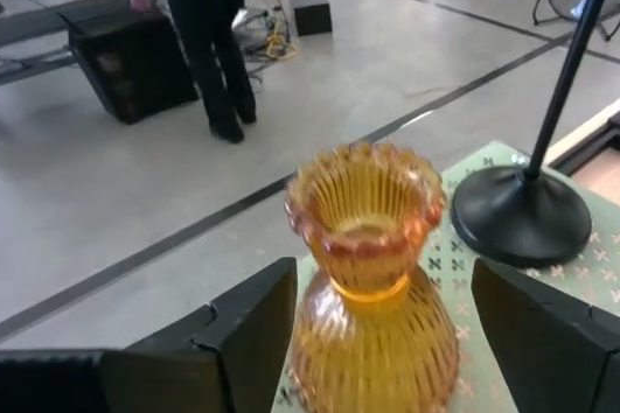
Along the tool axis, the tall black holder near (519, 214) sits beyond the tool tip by 7.1 centimeters.
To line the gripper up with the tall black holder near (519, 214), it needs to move 6.9 centimeters to the right.
